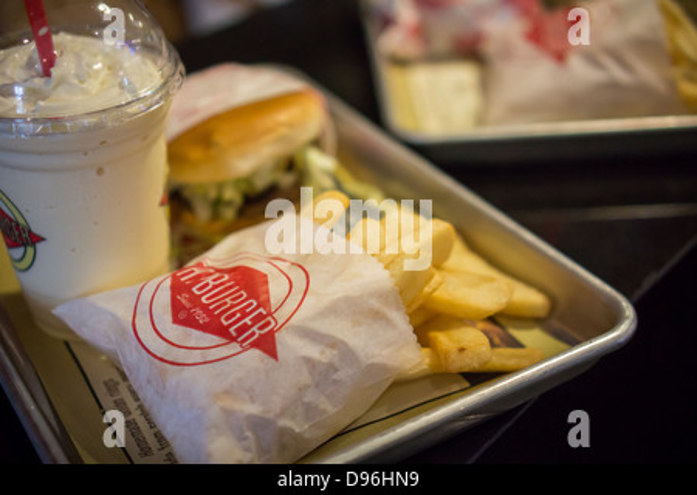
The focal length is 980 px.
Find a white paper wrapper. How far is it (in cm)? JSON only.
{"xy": [243, 372], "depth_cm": 38.2}
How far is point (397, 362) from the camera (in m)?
0.405
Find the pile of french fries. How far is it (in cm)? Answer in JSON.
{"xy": [446, 293], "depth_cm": 42.8}
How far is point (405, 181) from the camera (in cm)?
55.5
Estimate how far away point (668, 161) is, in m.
0.614
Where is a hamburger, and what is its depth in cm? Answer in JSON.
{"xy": [245, 152], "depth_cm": 53.4}
